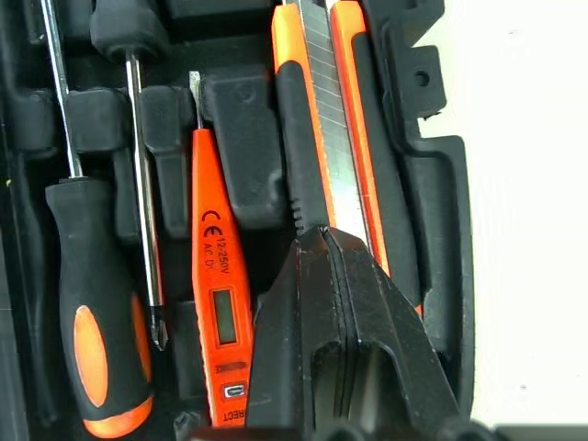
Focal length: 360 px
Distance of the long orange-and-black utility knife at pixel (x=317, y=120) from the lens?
10.8 cm
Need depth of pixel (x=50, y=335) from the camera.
11.3 cm
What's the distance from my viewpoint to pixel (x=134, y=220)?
11.6 cm
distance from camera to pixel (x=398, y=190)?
11.2 cm
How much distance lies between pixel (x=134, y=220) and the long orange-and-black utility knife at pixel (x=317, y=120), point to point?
6.6 cm
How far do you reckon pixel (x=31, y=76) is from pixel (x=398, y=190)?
12.2 cm
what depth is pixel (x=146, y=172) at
11.4 cm
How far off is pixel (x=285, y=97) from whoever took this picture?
10.8 cm
